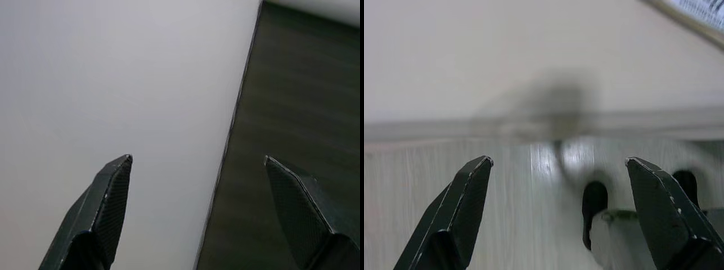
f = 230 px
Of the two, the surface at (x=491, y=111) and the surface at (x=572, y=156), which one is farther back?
the surface at (x=572, y=156)
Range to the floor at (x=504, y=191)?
72.7 cm
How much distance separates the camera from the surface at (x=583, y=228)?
66.5 cm
